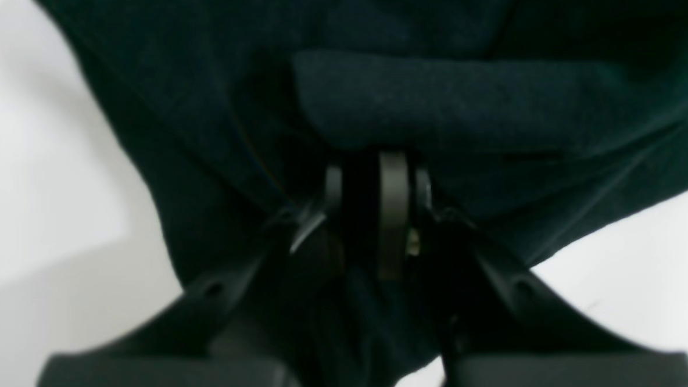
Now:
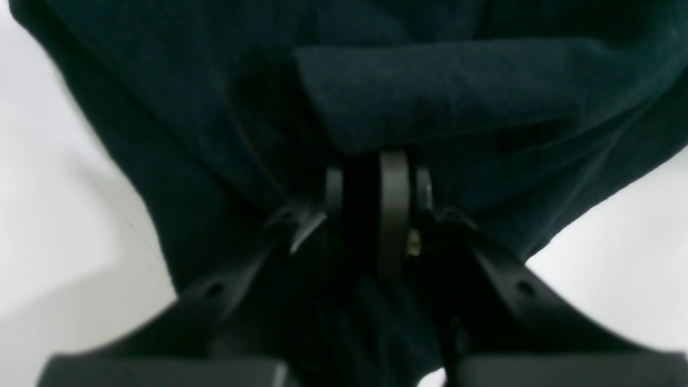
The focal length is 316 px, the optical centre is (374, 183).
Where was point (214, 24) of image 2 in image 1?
moved
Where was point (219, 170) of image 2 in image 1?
moved
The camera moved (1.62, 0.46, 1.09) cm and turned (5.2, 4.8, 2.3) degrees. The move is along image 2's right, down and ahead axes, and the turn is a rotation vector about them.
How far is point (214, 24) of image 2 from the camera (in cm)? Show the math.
Same point in image 1: it moved, so can't triangulate
Estimated depth ≈ 9.3 cm
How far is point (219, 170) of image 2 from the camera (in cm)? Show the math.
Same point in image 1: it moved, so can't triangulate
Estimated depth ≈ 9.8 cm
